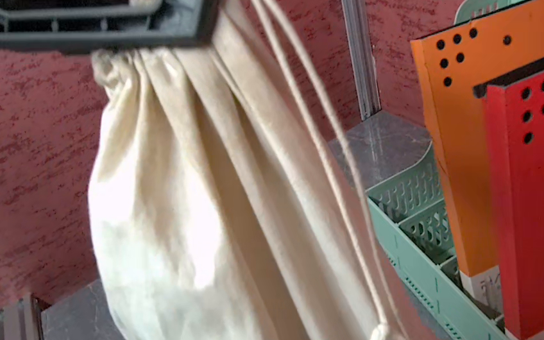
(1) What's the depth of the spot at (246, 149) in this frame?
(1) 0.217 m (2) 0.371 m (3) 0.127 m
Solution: (3)
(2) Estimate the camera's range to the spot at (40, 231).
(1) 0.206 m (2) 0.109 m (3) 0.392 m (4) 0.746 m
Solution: (4)
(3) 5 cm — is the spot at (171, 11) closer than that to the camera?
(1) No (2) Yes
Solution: (1)
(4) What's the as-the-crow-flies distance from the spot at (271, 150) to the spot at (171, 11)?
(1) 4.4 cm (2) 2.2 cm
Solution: (1)
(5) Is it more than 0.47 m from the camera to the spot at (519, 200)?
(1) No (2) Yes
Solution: (1)
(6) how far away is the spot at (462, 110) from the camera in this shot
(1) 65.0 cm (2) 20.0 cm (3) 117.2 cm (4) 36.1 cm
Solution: (4)
